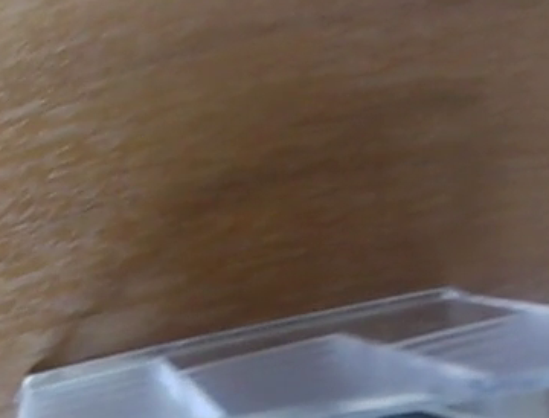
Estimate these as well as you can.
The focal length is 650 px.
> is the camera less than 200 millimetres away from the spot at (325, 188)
Yes.
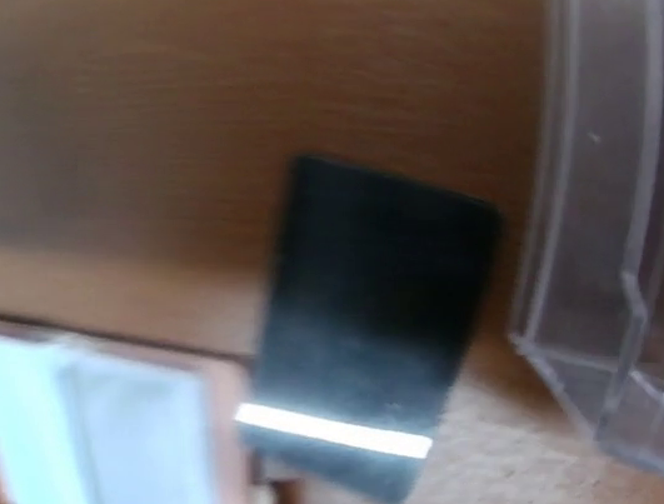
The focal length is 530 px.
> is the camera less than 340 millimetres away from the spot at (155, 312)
Yes.
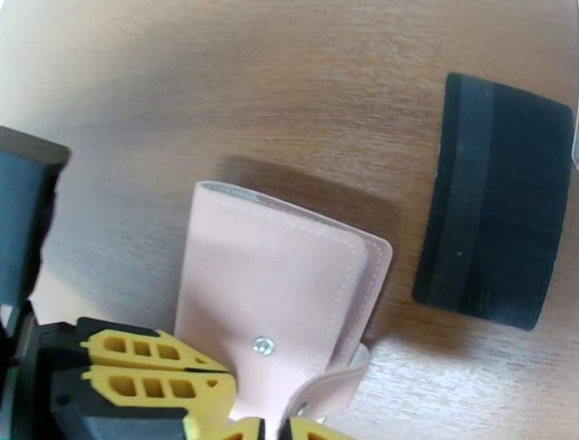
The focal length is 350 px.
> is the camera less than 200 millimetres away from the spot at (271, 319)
Yes.
